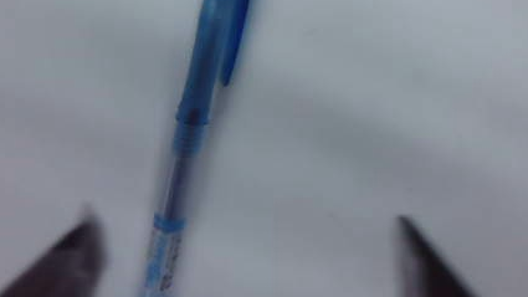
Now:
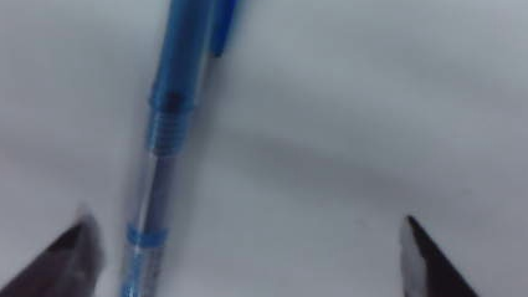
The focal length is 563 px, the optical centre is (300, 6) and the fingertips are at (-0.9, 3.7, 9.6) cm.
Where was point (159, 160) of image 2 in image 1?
[181, 161]
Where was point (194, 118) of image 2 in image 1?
[208, 130]
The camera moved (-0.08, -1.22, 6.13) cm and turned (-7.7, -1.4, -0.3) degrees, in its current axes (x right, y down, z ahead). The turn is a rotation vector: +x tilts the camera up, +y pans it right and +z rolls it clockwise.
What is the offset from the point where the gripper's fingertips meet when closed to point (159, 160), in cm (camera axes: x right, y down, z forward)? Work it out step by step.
Same point in image 1: (181, 161)
Lens distortion: small
With the camera's turn undone = (181, 161) rotated by (7.7, 1.4, 0.3) degrees = (198, 81)
Parallax in y = 81 - 160 = -79 px
Pixels from centre = 81 - 6 = 75 px
Depth = (focal length · move down - pixels from centre · move ahead) / parallax = (563 · (-1.22) - 75 · 6.13) / (-79) = (-686.86 - 459.75) / (-79) = -1146.61 / (-79) = 14.5 cm
Right of the camera = (x - centre x) · depth / focal length = (159 - 300) · 14.5 / 563 = -3.6 cm
Down from the camera = (y - centre y) · depth / focal length = (160 - 6) · 14.5 / 563 = 4.0 cm
Offset = (right, down, depth) - fingertips = (-3.6, 4.0, 14.5) - (-0.9, 3.7, 9.6) = (-2.7, 0.3, 4.9) cm
Between the fingers? no
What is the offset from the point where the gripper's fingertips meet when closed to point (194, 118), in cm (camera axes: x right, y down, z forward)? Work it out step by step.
Same point in image 1: (208, 130)
Lens distortion: small
With the camera's turn undone = (208, 130) rotated by (7.7, 1.4, 0.3) degrees = (223, 52)
Parallax in y = 52 - 118 = -66 px
Pixels from centre = 52 - 6 = 46 px
Depth = (focal length · move down - pixels from centre · move ahead) / parallax = (563 · (-1.22) - 46 · 6.13) / (-66) = (-686.86 - 281.98) / (-66) = -968.84 / (-66) = 14.7 cm
Right of the camera = (x - centre x) · depth / focal length = (194 - 300) · 14.7 / 563 = -2.8 cm
Down from the camera = (y - centre y) · depth / focal length = (118 - 6) · 14.7 / 563 = 2.9 cm
Offset = (right, down, depth) - fingertips = (-2.8, 2.9, 14.7) - (-0.9, 3.7, 9.6) = (-1.9, -0.8, 5.1) cm
Between the fingers? no
